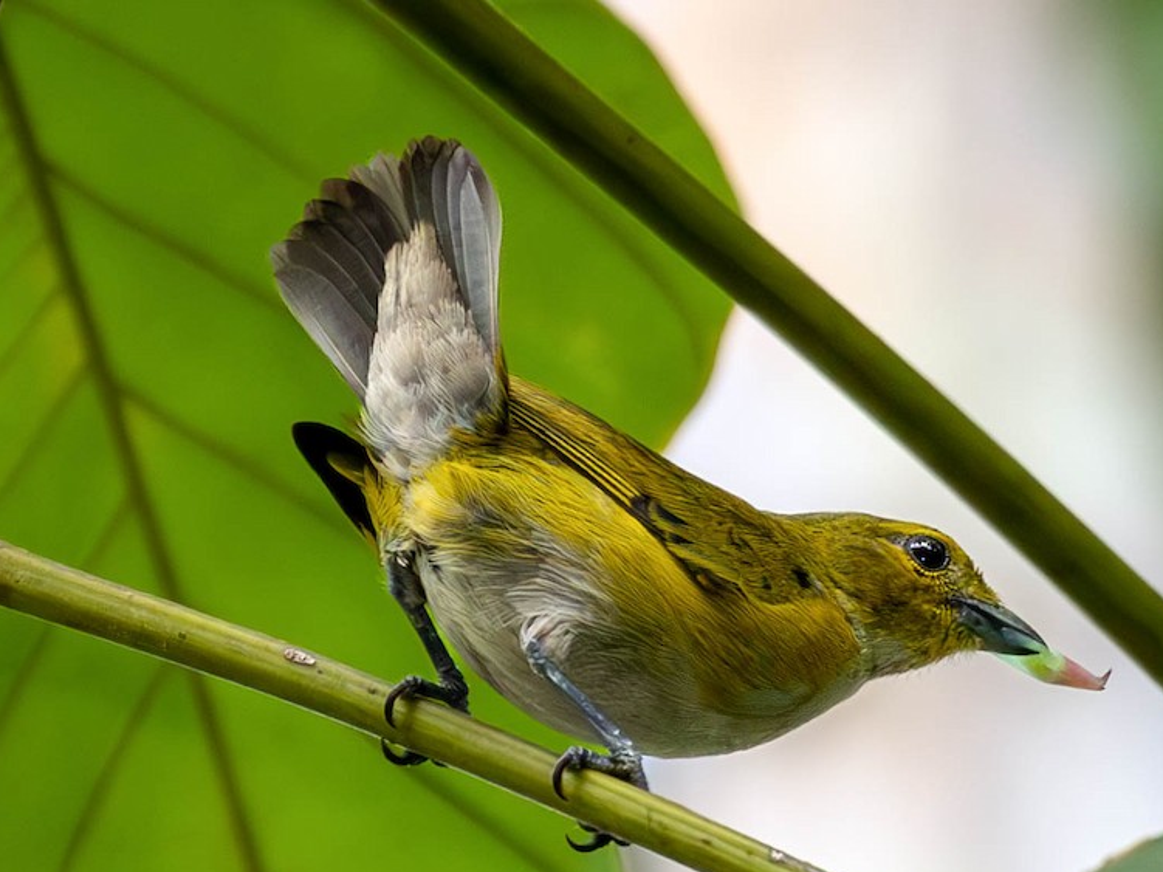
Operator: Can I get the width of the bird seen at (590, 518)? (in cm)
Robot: 4.4
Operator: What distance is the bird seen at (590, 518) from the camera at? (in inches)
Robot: 13.1
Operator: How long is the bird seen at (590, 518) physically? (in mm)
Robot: 104
